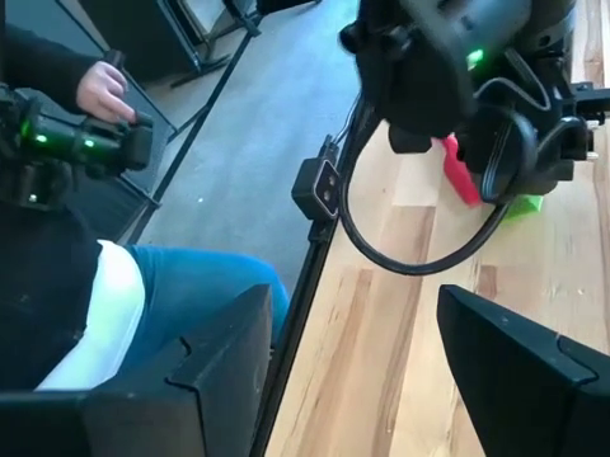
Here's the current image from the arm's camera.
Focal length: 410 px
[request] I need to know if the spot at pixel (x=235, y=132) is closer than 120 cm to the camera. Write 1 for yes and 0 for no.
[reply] 0
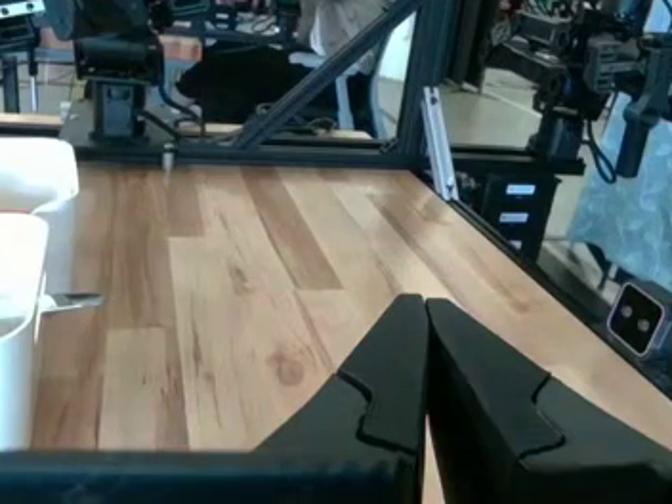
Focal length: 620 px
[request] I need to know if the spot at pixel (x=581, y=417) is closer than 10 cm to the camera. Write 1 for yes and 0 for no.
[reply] 1
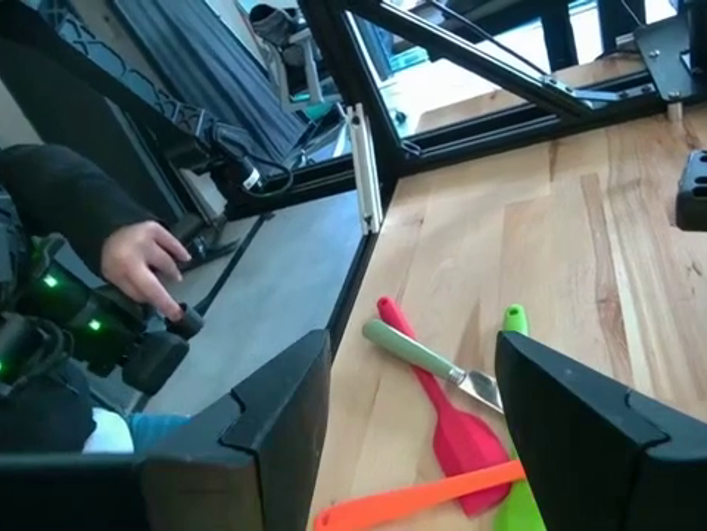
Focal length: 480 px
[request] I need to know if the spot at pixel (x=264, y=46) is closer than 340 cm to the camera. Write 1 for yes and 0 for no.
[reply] 1
